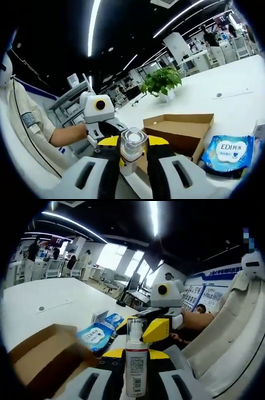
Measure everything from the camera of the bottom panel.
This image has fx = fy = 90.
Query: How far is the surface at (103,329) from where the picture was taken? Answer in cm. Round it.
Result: approx. 36 cm
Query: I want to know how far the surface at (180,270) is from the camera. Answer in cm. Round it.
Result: approx. 373 cm
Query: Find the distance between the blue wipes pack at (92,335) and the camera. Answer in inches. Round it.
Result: approx. 12 in
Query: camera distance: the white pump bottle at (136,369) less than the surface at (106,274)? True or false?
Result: true
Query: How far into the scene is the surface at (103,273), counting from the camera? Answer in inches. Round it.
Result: approx. 155 in
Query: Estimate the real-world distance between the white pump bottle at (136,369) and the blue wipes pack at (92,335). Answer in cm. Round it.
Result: approx. 27 cm
